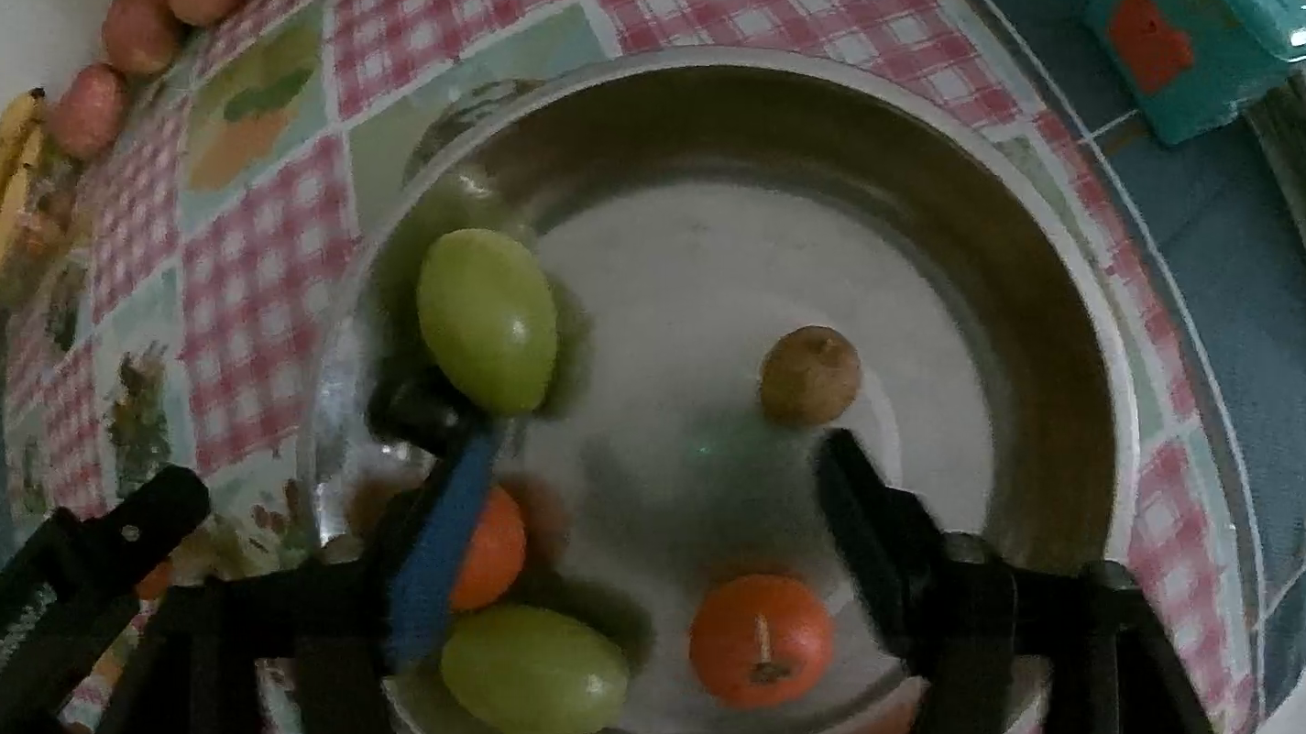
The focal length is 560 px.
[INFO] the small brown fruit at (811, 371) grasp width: 25 mm
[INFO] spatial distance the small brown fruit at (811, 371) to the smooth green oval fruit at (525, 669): 103 mm
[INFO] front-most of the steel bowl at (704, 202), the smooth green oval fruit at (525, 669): the smooth green oval fruit
